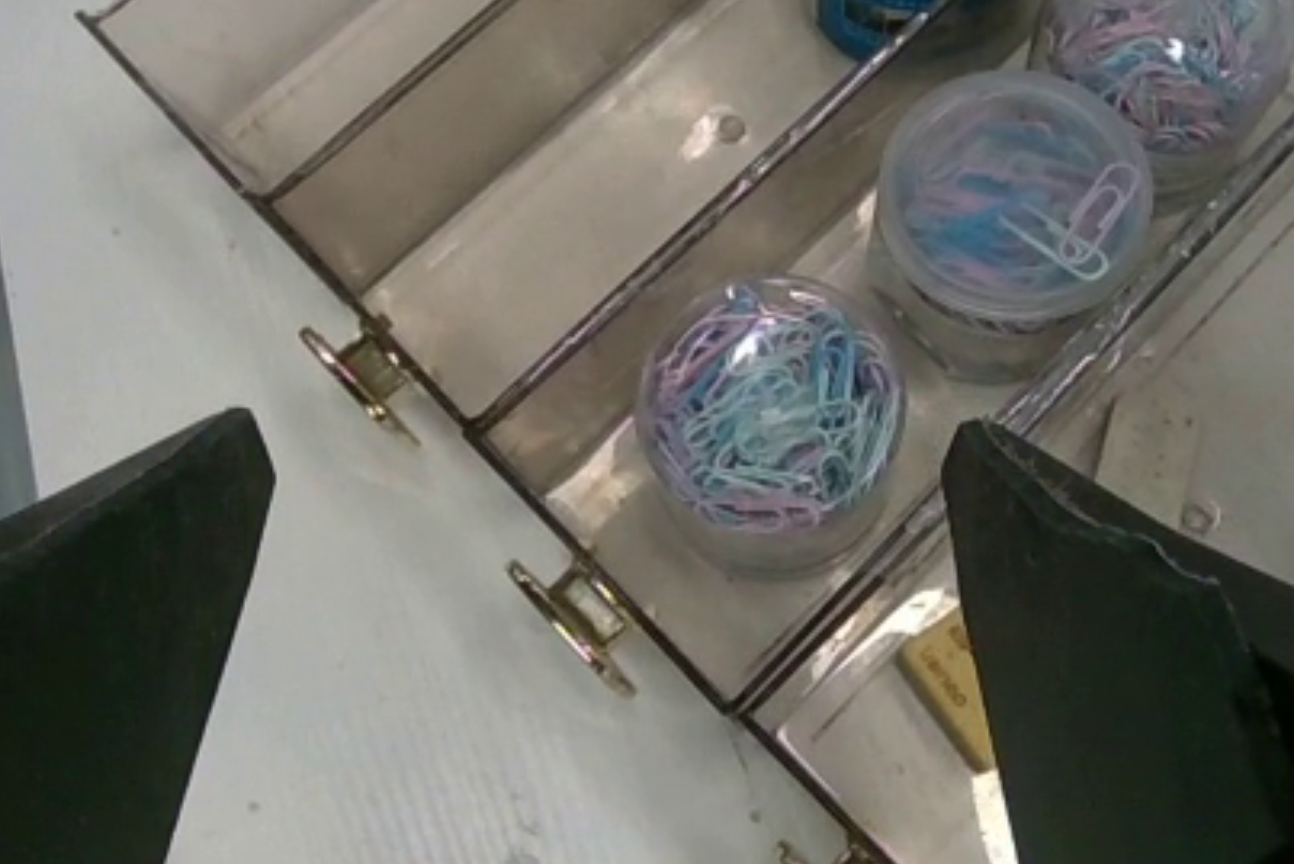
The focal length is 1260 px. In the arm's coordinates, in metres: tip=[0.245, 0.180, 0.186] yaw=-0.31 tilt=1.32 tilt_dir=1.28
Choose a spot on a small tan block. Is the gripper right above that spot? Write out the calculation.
Small tan block: at (939, 679)
Spot straight below the gripper: (704, 675)
Gap right in the image ≈ 0.054 m
Gap up in the image ≈ -0.004 m
Image right, in the arm's axes = (cos(yaw), sin(yaw)) = (cos(-0.31), sin(-0.31)) = (0.952, -0.305)
Image up, in the arm's axes = (-sin(yaw), cos(yaw)) = (0.305, 0.952)
Move = gap right × image right + gap up × image up = 0.054 × (0.952, -0.305) + (-0.004) × (0.305, 0.952) = (0.050, -0.020) m
New position = tip + move = (0.245, 0.180) + (0.050, -0.020) = (0.295, 0.160) m
Length of the move = √(0.050² + (-0.020)²) = 0.054 m
Lined up (within 0.02 m)? 0.054 ≥ 0.02, so no
